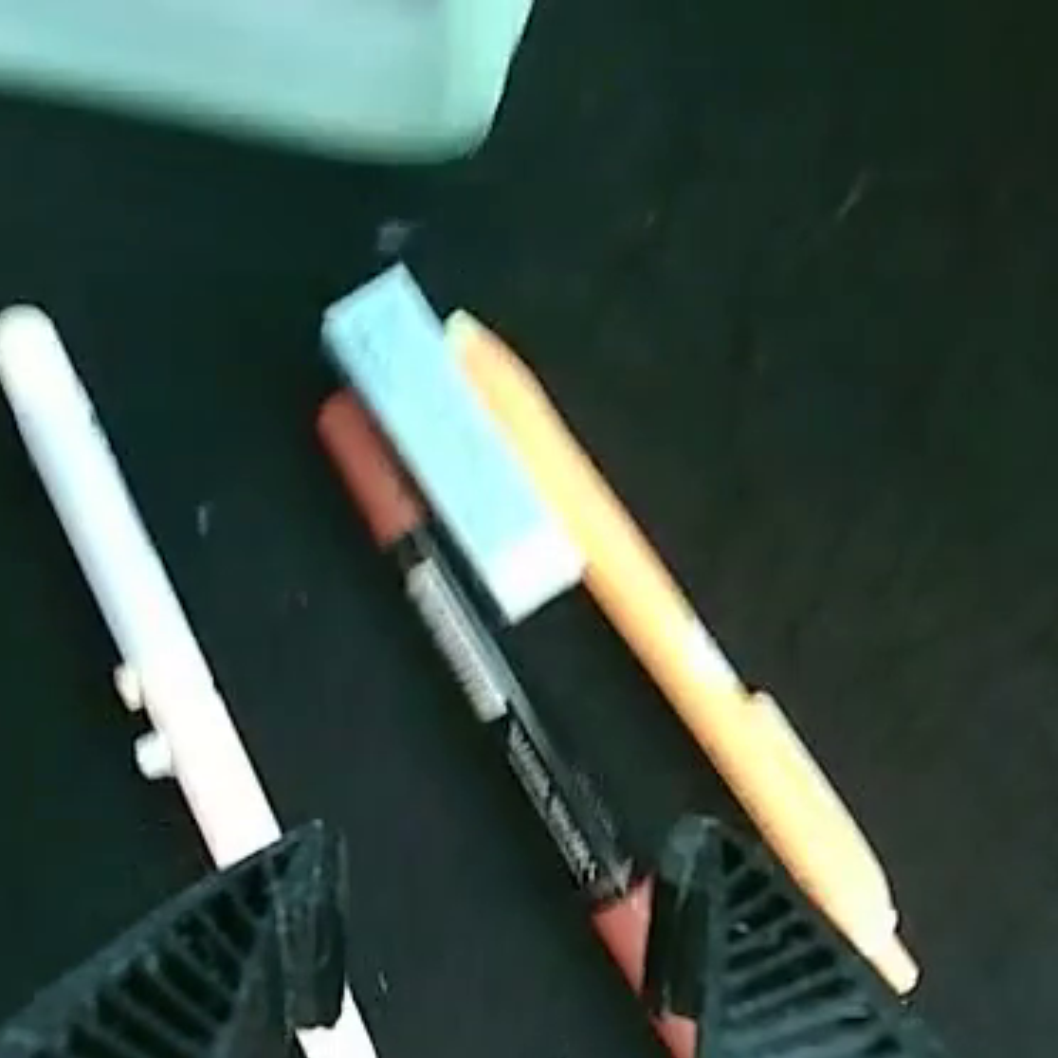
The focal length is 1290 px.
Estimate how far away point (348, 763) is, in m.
0.249
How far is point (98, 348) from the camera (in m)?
0.252
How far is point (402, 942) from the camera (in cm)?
24.7
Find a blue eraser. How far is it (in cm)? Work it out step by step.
Location: (453, 439)
Opposite edges: (354, 290), (551, 599)
Apparent span = sqrt((551 - 354)^2 + (599 - 290)^2) = 366 px
Physical span: about 6.8 cm
Distance = focal length * physical span / apparent span = 1290 * 6.8 / 366 = 24.0 cm
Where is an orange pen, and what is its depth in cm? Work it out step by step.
Location: (684, 669)
Opposite edges: (450, 320), (916, 979)
Apparent span = sqrt((916 - 450)^2 + (979 - 320)^2) = 807 px
Physical span: about 15.7 cm
Distance = focal length * physical span / apparent span = 1290 * 15.7 / 807 = 25.1 cm
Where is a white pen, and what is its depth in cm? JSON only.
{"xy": [157, 655], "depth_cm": 23.7}
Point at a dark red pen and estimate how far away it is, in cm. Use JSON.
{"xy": [499, 715], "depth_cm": 24.8}
